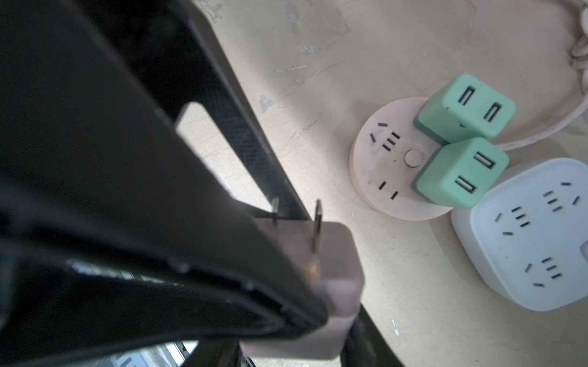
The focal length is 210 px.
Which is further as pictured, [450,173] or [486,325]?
[486,325]

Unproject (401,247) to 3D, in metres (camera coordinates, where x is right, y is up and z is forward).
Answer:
(0.109, -0.062, 0.204)

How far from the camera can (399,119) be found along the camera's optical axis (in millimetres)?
180

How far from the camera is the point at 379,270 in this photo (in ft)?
0.677

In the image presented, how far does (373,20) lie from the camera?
0.705ft

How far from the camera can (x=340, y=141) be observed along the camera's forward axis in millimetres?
216

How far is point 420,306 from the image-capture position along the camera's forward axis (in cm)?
20.0

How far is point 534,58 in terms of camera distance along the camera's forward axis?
0.630ft

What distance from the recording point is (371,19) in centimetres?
21.5

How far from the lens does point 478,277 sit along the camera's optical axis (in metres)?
0.193

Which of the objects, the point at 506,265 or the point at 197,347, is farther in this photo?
the point at 506,265

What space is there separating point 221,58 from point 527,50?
0.947 ft

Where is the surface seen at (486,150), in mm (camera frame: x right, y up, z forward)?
(122, 18, 129)

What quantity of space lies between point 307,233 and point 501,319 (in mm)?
244

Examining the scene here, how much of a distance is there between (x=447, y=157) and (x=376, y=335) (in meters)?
0.130

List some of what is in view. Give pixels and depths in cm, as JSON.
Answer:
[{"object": "plug", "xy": [334, 254], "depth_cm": 6.5}]

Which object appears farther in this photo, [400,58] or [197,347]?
[400,58]

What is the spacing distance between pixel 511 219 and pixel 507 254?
2.6 cm
